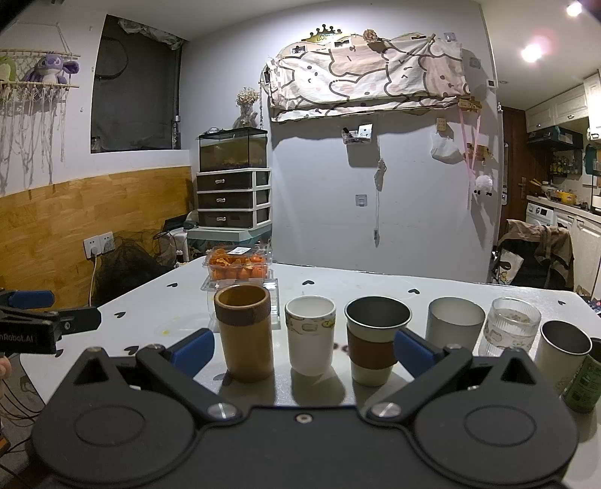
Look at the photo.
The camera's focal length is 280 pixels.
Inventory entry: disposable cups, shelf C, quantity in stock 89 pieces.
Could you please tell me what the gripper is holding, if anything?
It doesn't appear to be holding anything.
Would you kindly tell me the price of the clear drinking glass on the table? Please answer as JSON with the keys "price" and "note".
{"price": null, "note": "The price can't be told from the photo."}
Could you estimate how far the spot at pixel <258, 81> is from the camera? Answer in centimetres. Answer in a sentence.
The range from the camera to the spot at pixel <258, 81> is 126.4 cm.
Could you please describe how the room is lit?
The room is lit indoors, with bright ceiling lights visible at the upper right.
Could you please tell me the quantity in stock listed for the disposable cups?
The quantity in stock listed is 89 pieces.
